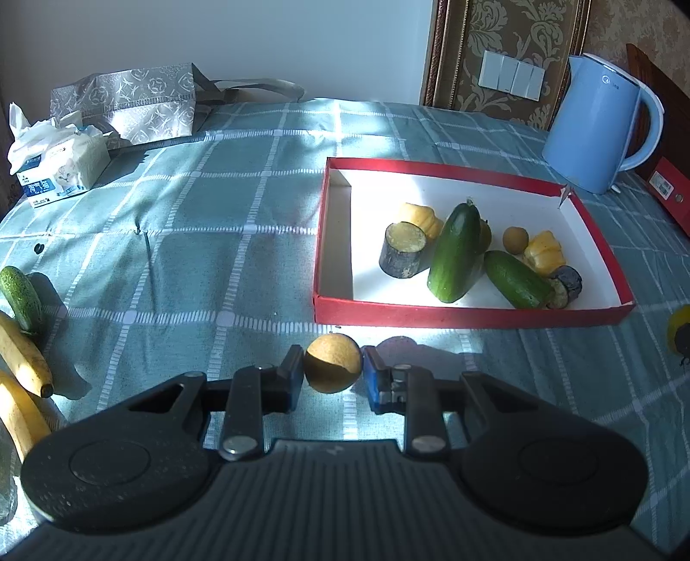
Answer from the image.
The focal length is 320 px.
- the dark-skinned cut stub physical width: 3.1 cm
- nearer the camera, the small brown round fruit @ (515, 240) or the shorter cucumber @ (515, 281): the shorter cucumber
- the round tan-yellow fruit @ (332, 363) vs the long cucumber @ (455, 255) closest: the round tan-yellow fruit
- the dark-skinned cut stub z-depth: 23.5 cm
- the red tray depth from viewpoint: 21.0 cm
